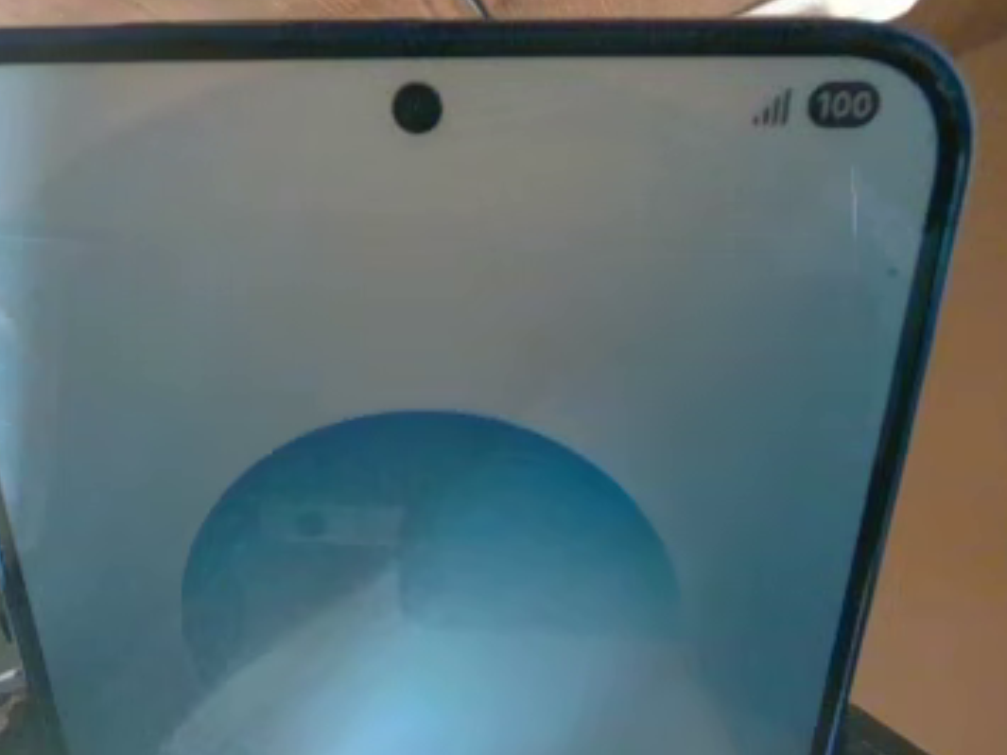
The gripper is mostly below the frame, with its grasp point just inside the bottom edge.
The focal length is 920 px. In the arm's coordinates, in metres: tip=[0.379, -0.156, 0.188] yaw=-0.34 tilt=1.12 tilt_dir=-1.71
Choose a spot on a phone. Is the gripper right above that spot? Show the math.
Phone: pixel (429, 478)
Spot straight below the gripper: (446, 748)
Error right in the picture: about 0.010 m
Error up in the picture: about 0.023 m
Picture right, in the arm's axes = (cos(yaw), sin(yaw)) = (cos(-0.34), sin(-0.34)) = (0.943, -0.333)
Picture up, in the arm's axes = (-sin(yaw), cos(yaw)) = (0.333, 0.943)
Move = error right * picture right + error up * picture up = 0.010 * (0.943, -0.333) + 0.023 * (0.333, 0.943) = (0.017, 0.018) m
New position = tip + move = (0.379, -0.156) + (0.017, 0.018) = (0.396, -0.138) m
Length of the move = sqrt(0.017^2 + 0.018^2) = 0.025 m
Lined up (within 0.02 m)? 0.025 >= 0.02, so no
